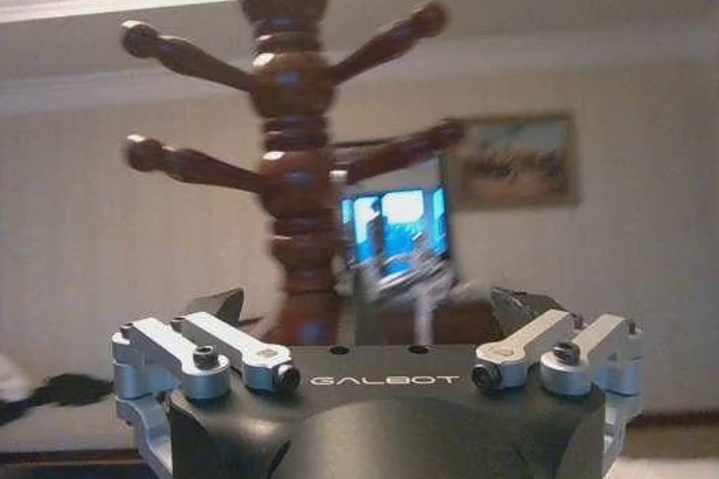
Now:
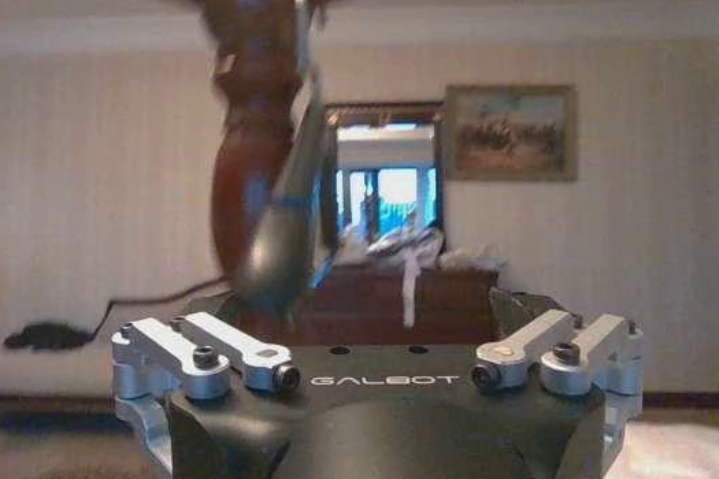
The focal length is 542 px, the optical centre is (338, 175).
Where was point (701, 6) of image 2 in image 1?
[691, 28]
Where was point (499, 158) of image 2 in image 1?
[502, 187]
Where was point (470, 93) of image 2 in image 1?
[472, 126]
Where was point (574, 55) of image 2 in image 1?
[570, 82]
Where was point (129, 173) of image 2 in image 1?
[142, 220]
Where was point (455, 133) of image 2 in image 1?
[459, 165]
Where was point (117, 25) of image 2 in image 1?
[124, 77]
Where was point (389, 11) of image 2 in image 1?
hidden
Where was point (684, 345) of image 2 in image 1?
[699, 363]
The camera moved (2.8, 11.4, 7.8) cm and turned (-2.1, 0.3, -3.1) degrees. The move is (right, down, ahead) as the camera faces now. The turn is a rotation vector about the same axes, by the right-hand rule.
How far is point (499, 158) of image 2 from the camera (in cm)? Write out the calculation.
Same point in image 1: (502, 187)
Lens distortion: small
Corrected for the turn = (502, 187) rotated by (2.1, -0.3, 3.1) degrees = (498, 176)
Shift in y = 176 - 158 = 18 px
Pixels from centre = 176 - 175 = 1 px
Depth = (focal length · move down - pixels from centre · move ahead) / shift = (542 · 11.4 - 1 · 7.8) / 18 = (6178.8 - 7.8) / 18 = 6171 / 18 = 342.8 cm
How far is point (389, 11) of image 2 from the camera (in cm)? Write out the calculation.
Same point in image 1: hidden, so can't triangulate
Estimated depth ≈ 351.4 cm
